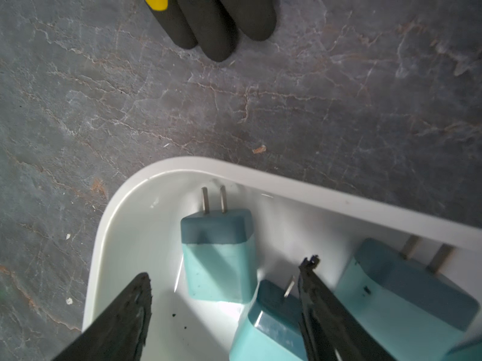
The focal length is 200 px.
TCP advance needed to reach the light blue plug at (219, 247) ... 24 mm.
